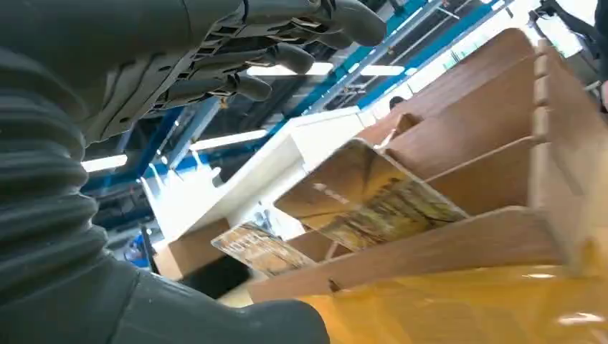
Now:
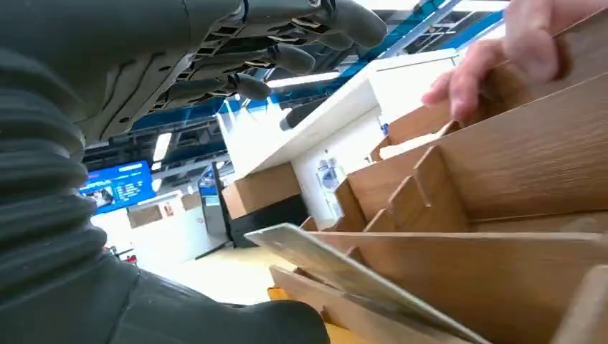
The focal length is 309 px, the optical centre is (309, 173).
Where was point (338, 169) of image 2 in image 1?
[273, 219]
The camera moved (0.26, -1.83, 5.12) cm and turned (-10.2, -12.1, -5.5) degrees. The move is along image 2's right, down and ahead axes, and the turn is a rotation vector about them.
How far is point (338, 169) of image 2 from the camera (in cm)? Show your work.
Same point in image 1: (273, 219)
Lens distortion: small
Without the rotation = (273, 219) rotated by (10.2, 12.1, 5.5) degrees = (337, 163)
Shift in y = 163 - 169 = -6 px, too small to triangulate
Estimated depth: about 84.4 cm
